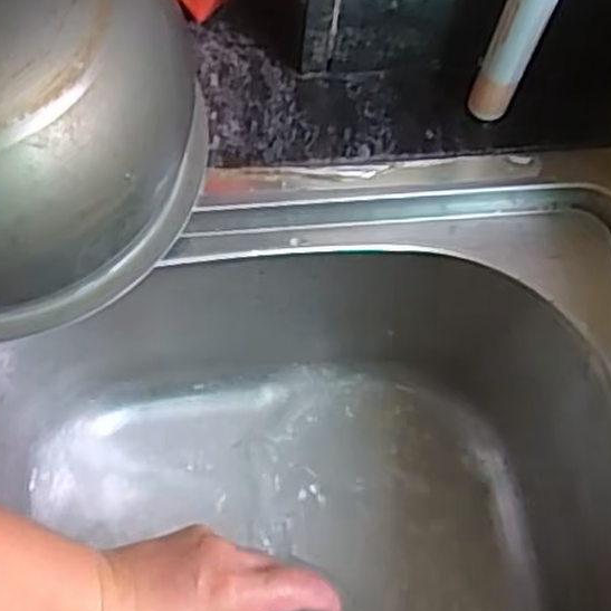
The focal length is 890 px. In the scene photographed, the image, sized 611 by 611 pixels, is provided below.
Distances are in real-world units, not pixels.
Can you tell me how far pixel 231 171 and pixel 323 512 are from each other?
0.823 feet

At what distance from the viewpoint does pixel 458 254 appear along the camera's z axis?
0.483m

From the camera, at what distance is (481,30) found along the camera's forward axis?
1.584ft

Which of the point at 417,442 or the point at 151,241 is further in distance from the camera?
the point at 417,442

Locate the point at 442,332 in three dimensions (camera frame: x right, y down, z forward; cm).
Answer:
(8.3, 1.7, 55.7)

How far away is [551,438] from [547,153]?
18.9 centimetres

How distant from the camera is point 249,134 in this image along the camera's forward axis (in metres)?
0.482

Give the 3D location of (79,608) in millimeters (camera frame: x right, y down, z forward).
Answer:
(-102, 138, 392)

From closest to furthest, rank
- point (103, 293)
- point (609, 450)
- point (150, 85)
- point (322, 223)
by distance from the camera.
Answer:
point (150, 85) < point (103, 293) < point (322, 223) < point (609, 450)

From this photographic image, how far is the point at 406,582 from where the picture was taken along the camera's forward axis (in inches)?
23.52

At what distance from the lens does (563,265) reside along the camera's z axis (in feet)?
1.607

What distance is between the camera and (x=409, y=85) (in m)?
0.499

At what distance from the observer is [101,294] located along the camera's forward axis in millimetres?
429

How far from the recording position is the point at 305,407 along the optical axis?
61.1cm

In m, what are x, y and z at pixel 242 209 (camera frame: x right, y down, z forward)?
(-0.033, -0.051, 0.469)

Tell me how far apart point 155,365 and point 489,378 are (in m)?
0.221

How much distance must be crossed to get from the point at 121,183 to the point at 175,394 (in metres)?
0.250

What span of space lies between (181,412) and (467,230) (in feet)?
0.770

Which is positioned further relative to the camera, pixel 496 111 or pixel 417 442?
pixel 417 442

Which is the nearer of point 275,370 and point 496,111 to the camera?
point 496,111

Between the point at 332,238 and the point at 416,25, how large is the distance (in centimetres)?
11.9

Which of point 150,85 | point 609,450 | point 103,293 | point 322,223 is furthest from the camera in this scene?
point 609,450

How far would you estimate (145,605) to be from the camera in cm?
41.0
